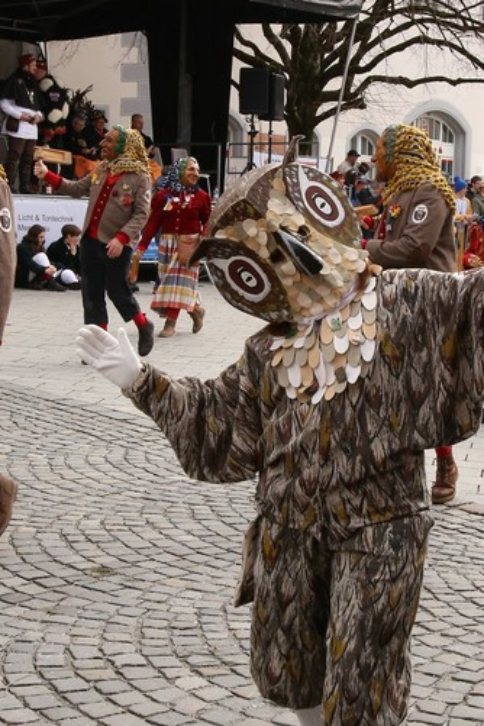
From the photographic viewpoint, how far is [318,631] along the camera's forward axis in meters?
3.20

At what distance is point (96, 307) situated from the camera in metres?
10.5

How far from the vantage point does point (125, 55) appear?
27.9 metres

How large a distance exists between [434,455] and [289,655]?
4903 mm

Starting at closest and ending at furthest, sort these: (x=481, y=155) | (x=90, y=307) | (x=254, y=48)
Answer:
1. (x=90, y=307)
2. (x=254, y=48)
3. (x=481, y=155)

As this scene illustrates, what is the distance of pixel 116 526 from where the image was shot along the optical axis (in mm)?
6272

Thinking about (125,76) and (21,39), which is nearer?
(21,39)

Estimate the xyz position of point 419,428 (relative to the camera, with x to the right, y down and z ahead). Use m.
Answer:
(0.41, 0.15, 3.09)

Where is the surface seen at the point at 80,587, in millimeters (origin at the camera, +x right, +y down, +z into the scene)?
(-641, 893, 5343)

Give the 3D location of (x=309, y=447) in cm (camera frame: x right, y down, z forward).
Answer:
(16, 20, 311)

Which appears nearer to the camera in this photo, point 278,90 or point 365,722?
point 365,722

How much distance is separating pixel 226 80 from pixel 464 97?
15.8 m

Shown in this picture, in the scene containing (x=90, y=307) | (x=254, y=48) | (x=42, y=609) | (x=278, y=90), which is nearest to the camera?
(x=42, y=609)

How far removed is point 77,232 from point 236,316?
2.68m

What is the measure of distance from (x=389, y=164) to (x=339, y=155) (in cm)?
2529

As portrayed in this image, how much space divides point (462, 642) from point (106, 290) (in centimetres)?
626

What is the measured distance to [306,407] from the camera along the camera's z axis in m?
3.14

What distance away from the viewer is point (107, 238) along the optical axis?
33.7 ft

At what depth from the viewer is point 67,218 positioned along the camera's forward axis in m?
17.7

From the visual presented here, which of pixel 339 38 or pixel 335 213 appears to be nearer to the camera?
pixel 335 213

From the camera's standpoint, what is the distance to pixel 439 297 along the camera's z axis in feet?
10.0

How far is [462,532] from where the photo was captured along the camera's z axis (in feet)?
21.1

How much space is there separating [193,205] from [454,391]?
9.41 metres
